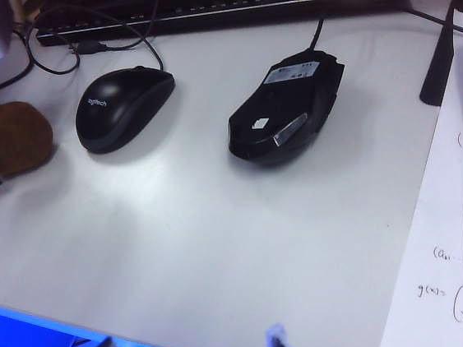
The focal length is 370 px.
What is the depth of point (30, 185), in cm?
31.8
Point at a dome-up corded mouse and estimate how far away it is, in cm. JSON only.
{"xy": [122, 106], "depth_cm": 31.4}
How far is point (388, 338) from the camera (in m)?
0.202
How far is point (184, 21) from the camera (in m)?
0.414
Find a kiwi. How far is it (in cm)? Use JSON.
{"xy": [5, 139], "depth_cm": 30.6}
